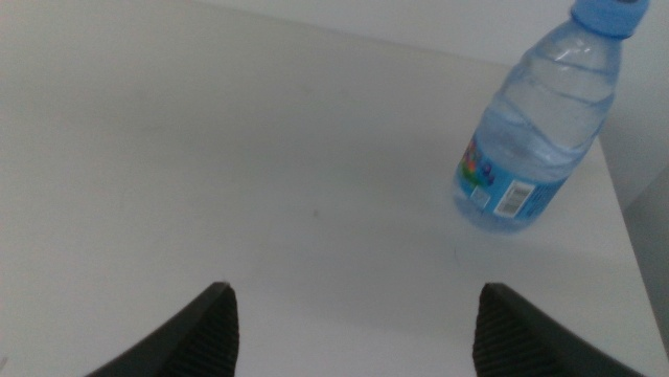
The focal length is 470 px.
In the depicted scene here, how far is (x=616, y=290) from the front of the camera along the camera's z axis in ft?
1.039

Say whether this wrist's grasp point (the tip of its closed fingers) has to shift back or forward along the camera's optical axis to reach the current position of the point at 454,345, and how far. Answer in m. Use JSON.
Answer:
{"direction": "forward", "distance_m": 0.159}

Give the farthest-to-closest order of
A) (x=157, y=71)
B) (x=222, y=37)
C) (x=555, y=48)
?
(x=222, y=37) > (x=157, y=71) > (x=555, y=48)

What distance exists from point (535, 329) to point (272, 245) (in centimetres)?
23.1

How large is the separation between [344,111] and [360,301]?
0.575 feet

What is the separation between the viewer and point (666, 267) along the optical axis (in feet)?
1.677

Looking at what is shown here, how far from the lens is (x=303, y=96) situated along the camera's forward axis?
1.338 feet

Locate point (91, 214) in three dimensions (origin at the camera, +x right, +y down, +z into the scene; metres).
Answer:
(-0.156, 0.017, 0.305)

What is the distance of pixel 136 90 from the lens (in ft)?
1.257

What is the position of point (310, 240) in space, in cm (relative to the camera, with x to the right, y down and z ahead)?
(-1.5, 3.5, 31.3)

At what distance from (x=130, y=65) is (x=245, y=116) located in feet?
0.365

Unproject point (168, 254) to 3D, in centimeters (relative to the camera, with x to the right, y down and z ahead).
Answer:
(-10.2, 4.1, 29.3)

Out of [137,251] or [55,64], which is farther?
[55,64]

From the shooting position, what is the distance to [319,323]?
277 millimetres

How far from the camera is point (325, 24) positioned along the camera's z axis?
1.554 ft

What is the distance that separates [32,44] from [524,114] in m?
0.391

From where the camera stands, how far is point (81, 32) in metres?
0.418

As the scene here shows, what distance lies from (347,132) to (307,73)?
0.080 m

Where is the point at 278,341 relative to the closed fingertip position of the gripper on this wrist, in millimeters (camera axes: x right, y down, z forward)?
(-38, 55, 148)

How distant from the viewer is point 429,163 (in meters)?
0.375

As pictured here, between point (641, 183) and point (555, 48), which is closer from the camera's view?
point (555, 48)

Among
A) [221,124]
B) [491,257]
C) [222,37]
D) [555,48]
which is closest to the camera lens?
[555,48]

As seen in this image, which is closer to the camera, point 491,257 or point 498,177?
point 498,177

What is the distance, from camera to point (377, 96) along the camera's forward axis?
42.2 cm

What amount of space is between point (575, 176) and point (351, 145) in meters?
0.184

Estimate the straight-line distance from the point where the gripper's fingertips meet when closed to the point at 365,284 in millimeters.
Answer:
181

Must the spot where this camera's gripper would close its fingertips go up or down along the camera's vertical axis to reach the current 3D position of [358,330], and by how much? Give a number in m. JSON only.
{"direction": "down", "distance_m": 0.051}
